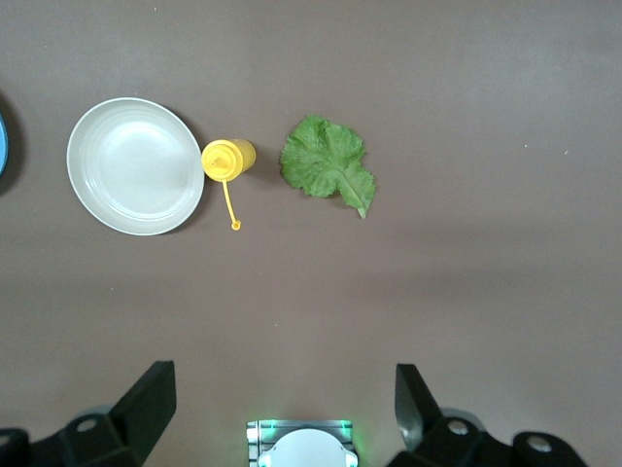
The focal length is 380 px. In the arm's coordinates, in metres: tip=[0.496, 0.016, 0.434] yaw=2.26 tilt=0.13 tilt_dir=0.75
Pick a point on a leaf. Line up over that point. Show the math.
Leaf: at (323, 151)
Where the gripper would land: (301, 206)
Gap right in the image ≈ 0.033 m
Gap up in the image ≈ 0.084 m
Image right, in the arm's axes = (cos(yaw), sin(yaw)) = (cos(2.26), sin(2.26)) = (-0.636, 0.772)
Image up, in the arm's axes = (-sin(yaw), cos(yaw)) = (-0.772, -0.636)
Move = gap right × image right + gap up × image up = 0.033 × (-0.636, 0.772) + 0.084 × (-0.772, -0.636) = (-0.086, -0.028) m
Goal = tip + move = (0.496, 0.016) + (-0.086, -0.028) = (0.410, -0.012) m
Distance to move = √((-0.086)² + (-0.028)²) = 0.090 m
Lined up before moving (within 0.02 m)? 0.090 ≥ 0.02, so no
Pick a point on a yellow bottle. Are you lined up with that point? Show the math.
Yellow bottle: at (225, 158)
Where the gripper would land: (301, 206)
Gap right in the image ≈ -0.080 m
Gap up in the image ≈ 0.082 m
Image right, in the arm's axes = (cos(yaw), sin(yaw)) = (cos(2.26), sin(2.26)) = (-0.636, 0.772)
Image up, in the arm's axes = (-sin(yaw), cos(yaw)) = (-0.772, -0.636)
Move = gap right × image right + gap up × image up = -0.080 × (-0.636, 0.772) + 0.082 × (-0.772, -0.636) = (-0.012, -0.114) m
Goal = tip + move = (0.496, 0.016) + (-0.012, -0.114) = (0.484, -0.098) m
Distance to move = √((-0.012)² + (-0.114)²) = 0.115 m
Lined up (within 0.02 m)? 0.115 ≥ 0.02, so no
